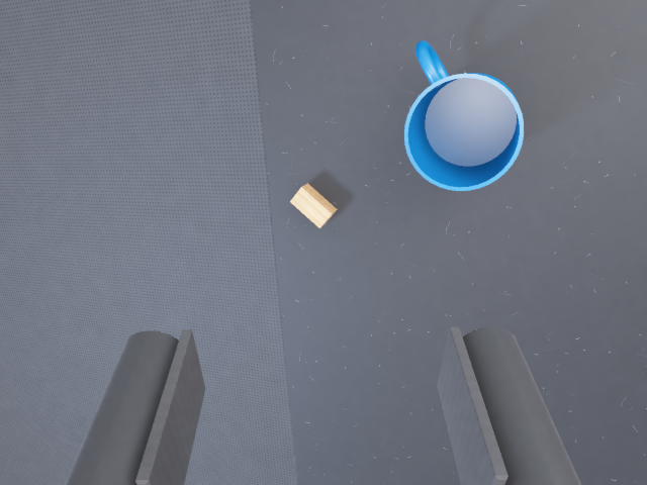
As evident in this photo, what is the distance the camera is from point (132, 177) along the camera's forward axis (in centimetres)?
175.2

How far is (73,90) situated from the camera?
5.634ft

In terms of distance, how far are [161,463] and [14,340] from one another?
2.66 m

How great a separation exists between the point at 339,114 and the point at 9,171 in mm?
1944

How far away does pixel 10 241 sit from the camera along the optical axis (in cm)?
208.0

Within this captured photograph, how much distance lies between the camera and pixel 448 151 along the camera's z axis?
0.47 metres

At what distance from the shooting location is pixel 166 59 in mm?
1557

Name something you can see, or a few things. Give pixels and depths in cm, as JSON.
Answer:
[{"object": "mug", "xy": [462, 126], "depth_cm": 45.4}, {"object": "block", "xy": [313, 205], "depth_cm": 51.4}]

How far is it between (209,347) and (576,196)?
1.66 m

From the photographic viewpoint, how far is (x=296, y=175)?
1.740 feet

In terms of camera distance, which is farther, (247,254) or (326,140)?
(247,254)

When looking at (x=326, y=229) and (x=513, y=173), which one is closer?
(x=513, y=173)

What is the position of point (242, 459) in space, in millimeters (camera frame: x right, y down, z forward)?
(-342, 911, 2032)

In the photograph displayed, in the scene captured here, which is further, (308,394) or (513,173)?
(308,394)

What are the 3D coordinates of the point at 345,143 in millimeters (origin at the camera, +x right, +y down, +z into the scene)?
(23, -102, 501)

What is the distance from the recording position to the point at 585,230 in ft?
1.48

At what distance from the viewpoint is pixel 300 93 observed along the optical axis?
0.50 m

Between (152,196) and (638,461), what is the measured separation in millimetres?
1616
